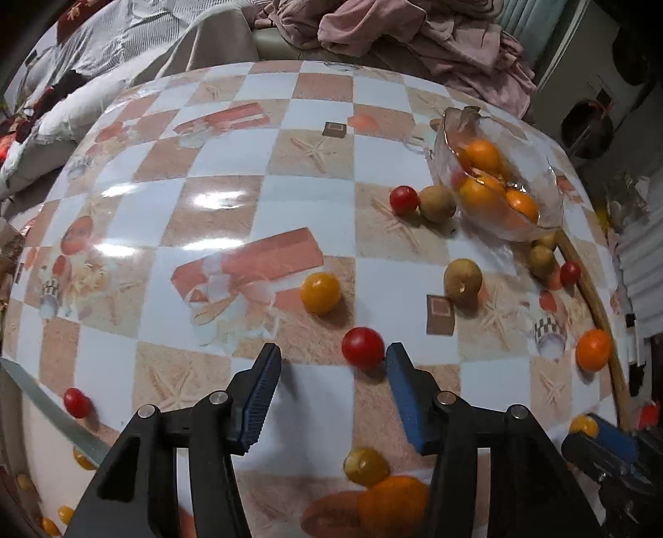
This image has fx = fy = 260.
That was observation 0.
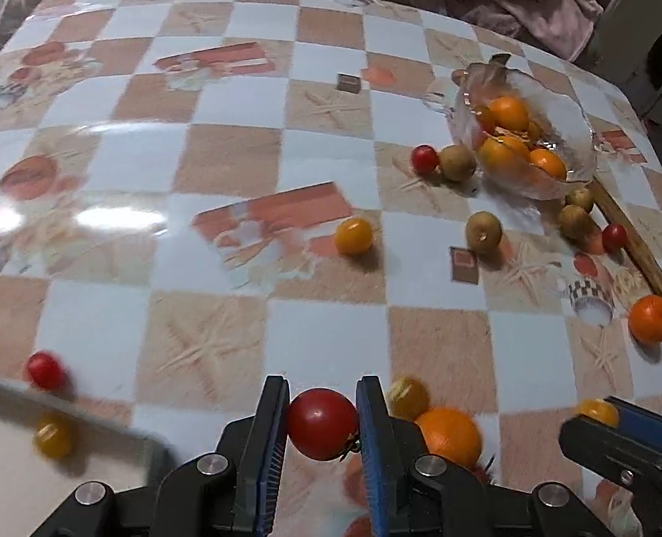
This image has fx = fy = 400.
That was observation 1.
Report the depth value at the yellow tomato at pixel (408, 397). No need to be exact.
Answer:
roughly 185 millimeters
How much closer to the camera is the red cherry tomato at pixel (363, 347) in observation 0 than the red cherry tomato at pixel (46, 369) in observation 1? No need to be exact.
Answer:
39 millimeters
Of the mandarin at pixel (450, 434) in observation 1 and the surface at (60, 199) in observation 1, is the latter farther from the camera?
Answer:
yep
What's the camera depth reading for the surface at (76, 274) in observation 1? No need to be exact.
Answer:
roughly 199 millimeters
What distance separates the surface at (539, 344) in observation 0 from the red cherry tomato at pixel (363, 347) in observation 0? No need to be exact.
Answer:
roughly 147 millimeters
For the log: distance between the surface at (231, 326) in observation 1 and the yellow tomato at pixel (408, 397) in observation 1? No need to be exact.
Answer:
roughly 97 millimeters
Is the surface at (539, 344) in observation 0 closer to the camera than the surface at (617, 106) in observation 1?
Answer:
yep
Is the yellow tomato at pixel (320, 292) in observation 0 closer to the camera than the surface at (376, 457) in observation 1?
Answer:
nope
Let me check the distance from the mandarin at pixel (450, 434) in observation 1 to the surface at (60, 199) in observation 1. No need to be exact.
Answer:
roughly 266 millimeters
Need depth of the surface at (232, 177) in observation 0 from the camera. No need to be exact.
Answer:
roughly 168 millimeters
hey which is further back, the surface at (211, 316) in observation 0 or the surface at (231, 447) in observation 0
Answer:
the surface at (211, 316) in observation 0
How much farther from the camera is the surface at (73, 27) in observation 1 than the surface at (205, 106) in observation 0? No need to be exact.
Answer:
98 millimeters
